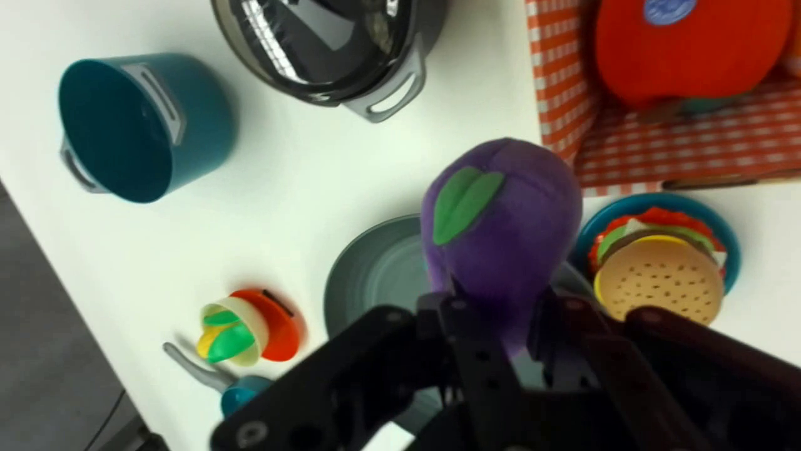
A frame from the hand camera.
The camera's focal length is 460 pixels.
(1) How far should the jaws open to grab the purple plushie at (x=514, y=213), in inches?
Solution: 1.8
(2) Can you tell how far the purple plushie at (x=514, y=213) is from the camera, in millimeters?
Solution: 129
